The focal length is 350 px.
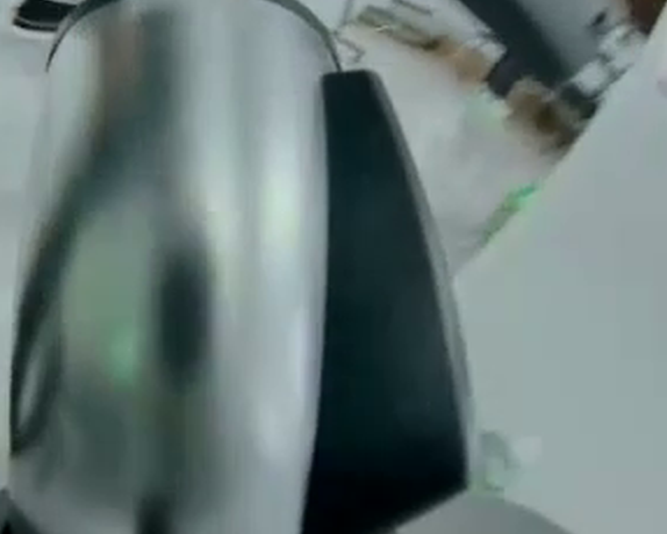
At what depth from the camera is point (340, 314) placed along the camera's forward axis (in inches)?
4.41

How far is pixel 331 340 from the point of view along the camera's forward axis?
4.37 inches

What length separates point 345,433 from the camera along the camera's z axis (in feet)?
0.37

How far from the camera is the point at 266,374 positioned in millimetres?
98

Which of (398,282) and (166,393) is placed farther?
(398,282)

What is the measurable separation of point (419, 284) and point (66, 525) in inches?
5.51

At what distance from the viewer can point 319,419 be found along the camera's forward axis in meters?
0.11

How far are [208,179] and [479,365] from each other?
1.919ft

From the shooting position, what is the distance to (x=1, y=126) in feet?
1.99

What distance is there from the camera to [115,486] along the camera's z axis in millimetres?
83

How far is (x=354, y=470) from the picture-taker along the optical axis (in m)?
0.12

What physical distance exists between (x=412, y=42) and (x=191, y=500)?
4.20 meters

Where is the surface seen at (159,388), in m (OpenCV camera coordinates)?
(-0.046, 0.035, 0.087)

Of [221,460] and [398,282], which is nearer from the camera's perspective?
[221,460]

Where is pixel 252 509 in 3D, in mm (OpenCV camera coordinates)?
(-19, 77, 99)

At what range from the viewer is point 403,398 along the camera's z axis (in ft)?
0.40

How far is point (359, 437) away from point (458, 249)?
1079mm

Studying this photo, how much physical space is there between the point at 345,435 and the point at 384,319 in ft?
0.13

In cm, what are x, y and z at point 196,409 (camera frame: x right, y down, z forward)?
(-3.6, 4.1, 9.1)

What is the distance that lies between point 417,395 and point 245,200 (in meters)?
0.09
